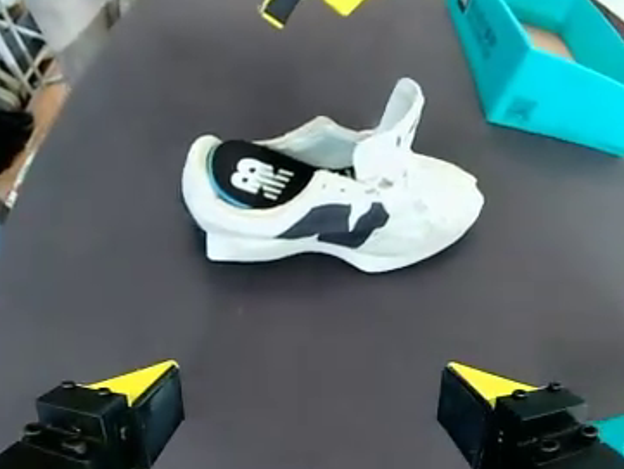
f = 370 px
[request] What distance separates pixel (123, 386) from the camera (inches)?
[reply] Depth: 3.2in.
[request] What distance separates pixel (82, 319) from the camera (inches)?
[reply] Depth: 12.6in.
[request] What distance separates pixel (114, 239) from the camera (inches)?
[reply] Depth: 14.1in.
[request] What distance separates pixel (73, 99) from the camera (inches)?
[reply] Depth: 17.9in.
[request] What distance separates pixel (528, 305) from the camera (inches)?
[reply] Depth: 13.5in.
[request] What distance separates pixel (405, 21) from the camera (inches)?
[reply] Depth: 21.9in.
